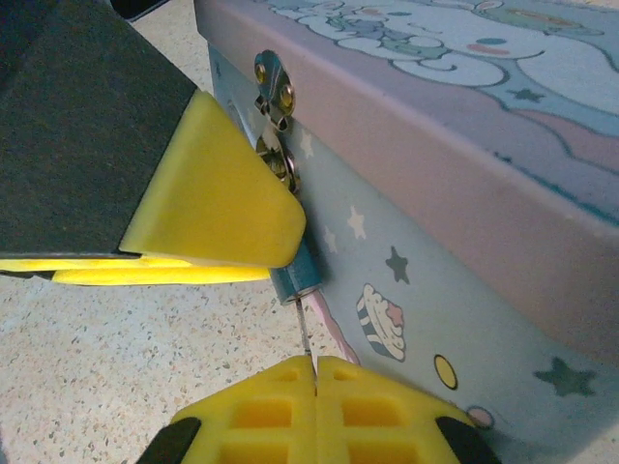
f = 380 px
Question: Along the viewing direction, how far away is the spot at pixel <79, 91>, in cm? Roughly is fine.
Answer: Roughly 7 centimetres from the viewpoint.

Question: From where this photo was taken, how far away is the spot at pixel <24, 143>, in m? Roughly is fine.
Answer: Depth: 0.06 metres.

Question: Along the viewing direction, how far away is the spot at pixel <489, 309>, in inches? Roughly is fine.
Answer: Close to 2 inches.

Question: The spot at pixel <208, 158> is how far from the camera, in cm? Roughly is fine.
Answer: Depth: 7 centimetres.

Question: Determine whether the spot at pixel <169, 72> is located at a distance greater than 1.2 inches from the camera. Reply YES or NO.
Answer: YES.

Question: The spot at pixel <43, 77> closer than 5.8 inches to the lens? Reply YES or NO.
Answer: YES.

